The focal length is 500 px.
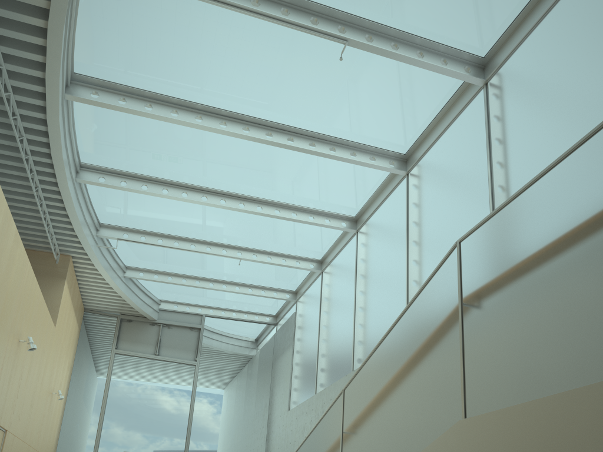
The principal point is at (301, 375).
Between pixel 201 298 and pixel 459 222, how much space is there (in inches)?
311

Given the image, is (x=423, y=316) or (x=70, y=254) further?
(x=70, y=254)

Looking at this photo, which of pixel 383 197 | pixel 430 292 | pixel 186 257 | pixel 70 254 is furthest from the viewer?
pixel 186 257

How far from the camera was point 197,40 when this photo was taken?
5.31m

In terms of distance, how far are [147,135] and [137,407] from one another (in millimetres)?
6635

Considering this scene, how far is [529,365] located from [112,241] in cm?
913

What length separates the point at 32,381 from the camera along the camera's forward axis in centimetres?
759

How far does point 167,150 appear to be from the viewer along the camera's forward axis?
23.1 feet

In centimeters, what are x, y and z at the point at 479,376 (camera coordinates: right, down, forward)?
(86, 0, 241)

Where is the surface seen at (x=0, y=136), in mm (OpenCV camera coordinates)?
(-3682, -2934, 6127)

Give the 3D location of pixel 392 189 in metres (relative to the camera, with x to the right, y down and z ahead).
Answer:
(1.37, -2.80, 7.53)

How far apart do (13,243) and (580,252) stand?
5.78 m

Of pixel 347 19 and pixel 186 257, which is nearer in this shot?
pixel 347 19

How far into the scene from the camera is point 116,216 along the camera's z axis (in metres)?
8.71

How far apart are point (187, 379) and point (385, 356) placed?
31.1 feet

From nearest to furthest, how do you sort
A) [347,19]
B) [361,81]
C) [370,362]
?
[370,362], [347,19], [361,81]

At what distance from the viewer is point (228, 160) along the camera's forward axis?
7.24m

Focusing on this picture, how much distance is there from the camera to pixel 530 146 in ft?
15.5

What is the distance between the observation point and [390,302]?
7.05m

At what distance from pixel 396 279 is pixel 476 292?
4.58 metres

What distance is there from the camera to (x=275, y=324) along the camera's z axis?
13390mm

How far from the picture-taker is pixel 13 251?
5662 mm

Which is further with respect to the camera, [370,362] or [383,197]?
[383,197]
